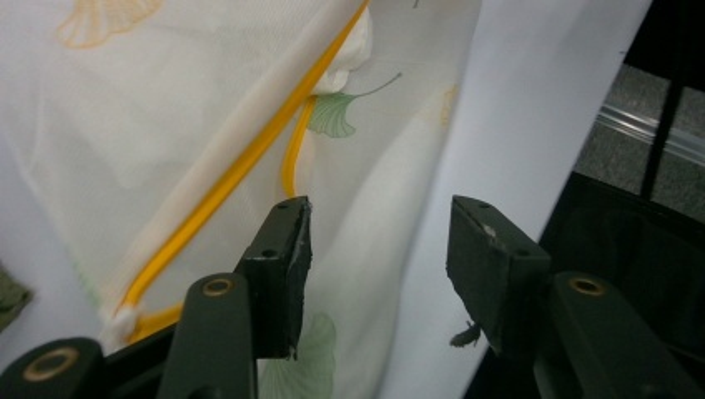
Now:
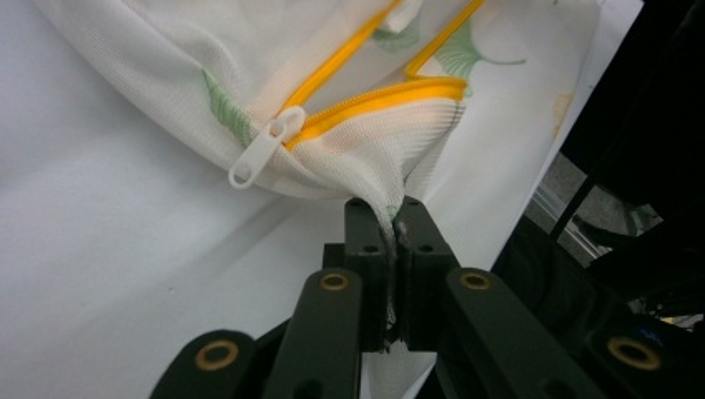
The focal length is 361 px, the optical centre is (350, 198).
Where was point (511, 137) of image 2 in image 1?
[522, 143]
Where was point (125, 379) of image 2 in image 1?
out of view
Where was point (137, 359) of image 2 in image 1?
out of view
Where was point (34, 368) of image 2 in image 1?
out of view
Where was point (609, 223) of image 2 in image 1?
out of view
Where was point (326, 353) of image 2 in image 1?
on the gripper
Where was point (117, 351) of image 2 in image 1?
out of view
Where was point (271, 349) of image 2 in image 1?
on the gripper
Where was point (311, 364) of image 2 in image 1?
on the gripper
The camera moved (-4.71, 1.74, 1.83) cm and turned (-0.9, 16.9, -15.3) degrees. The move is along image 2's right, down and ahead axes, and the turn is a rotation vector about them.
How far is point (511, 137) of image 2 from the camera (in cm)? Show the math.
Match in image 1: (522, 143)
Lens distortion: small
With the camera's turn undone = (522, 143) rotated by (0.9, -16.9, 15.3) degrees = (414, 172)
Parallax in x = 414 - 511 = -97 px
Pixels from centre = 414 - 350 = 64 px
Depth = (focal length * move right - pixels from centre * move ahead) / parallax = (361 * (-4.71) - 64 * 1.83) / (-97) = (-1700.31 - 117.12) / (-97) = -1817.43 / (-97) = 18.7 cm
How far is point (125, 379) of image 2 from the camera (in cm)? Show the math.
Match in image 1: out of view, so can't triangulate
Estimated depth ≈ 9.1 cm
